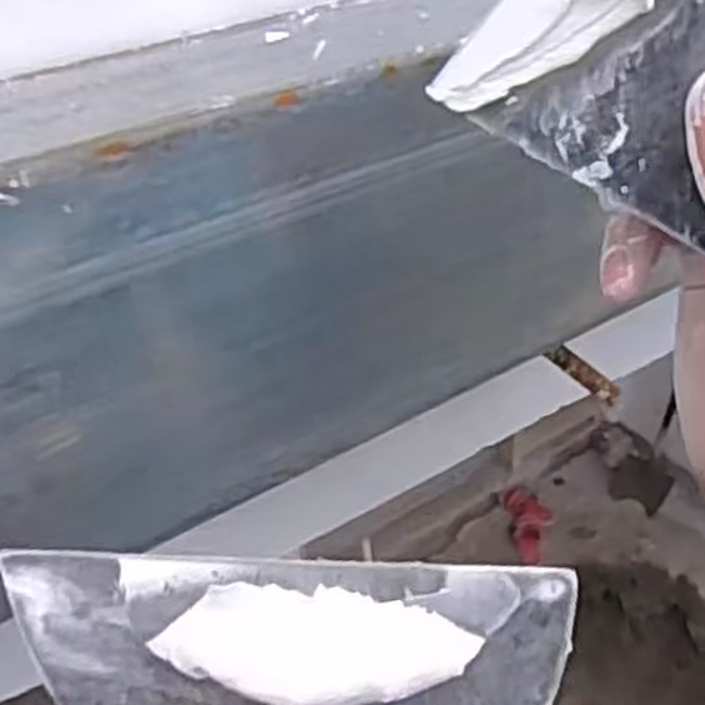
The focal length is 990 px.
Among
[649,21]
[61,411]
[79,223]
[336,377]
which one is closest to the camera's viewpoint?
[649,21]

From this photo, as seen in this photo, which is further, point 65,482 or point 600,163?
point 65,482

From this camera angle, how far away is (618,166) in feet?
0.729

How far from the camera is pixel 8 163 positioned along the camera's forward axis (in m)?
0.257

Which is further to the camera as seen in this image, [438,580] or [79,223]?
[79,223]

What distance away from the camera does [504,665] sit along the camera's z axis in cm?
24.5

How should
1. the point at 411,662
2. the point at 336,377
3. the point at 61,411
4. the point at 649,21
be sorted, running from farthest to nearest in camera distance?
the point at 336,377 → the point at 61,411 → the point at 411,662 → the point at 649,21

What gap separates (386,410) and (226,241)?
10.6cm

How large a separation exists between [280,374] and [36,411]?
79mm

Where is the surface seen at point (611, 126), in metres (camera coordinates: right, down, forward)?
(0.059, -0.051, 0.219)

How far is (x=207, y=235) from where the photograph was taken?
0.295m

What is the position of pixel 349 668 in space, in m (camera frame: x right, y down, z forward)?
(0.000, 0.076, 0.242)

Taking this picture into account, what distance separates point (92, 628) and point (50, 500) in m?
0.057

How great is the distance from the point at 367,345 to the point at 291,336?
3.3 cm

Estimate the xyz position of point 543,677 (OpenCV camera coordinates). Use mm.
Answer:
(48, 82, 243)

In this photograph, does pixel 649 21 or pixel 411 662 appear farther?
pixel 411 662

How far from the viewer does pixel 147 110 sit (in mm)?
276

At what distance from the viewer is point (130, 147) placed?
0.269 meters

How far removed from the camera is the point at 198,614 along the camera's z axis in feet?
0.831

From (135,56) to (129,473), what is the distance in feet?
0.412

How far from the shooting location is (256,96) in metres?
0.281

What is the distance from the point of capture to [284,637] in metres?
0.245
